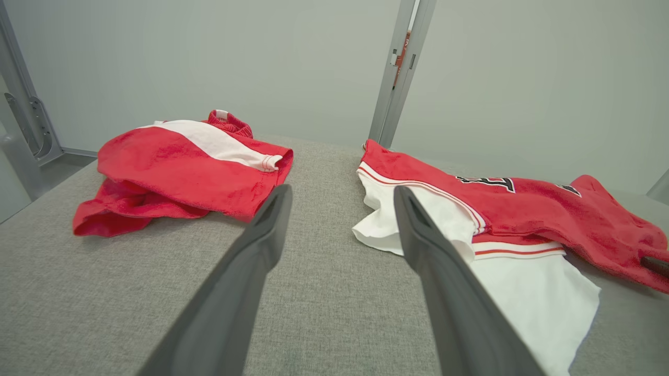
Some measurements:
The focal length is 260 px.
Operator: Could you estimate how far the point at (265, 226) is from the camera? (Unit: centimetres) Return JSON.
Robot: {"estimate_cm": 8.2}
Operator: How far is the point at (177, 40) from where the picture was taken? (Unit: centimetres) Return JSON.
Robot: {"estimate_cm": 60.9}
Operator: Distance of the point at (52, 203) from the lens? (Unit: centimetres) Return JSON.
Robot: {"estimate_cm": 23.7}
Operator: Depth estimate for the point at (233, 293), please. (Unit: centimetres) Return JSON.
Robot: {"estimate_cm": 6.4}
